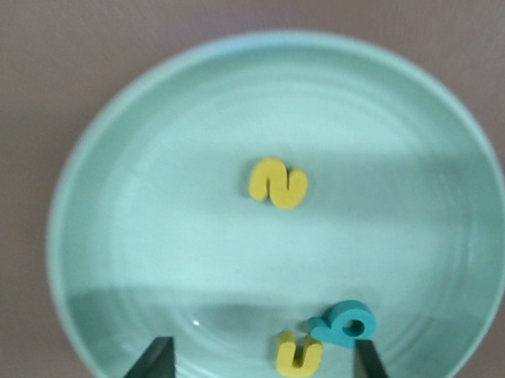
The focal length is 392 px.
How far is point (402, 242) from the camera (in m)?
0.193
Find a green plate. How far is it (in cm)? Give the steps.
Pixel: (169, 222)
Edges: (72, 344), (483, 134)
Size in pixels = √((483 − 72)² + (344 − 134)²) = 462 px
Real size ≈ 19.4 cm
Distance = focal length × real size / size in pixels = 392 × 19.4 / 462 = 16.5 cm
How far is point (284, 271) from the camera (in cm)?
19.4
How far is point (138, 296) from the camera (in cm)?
19.0
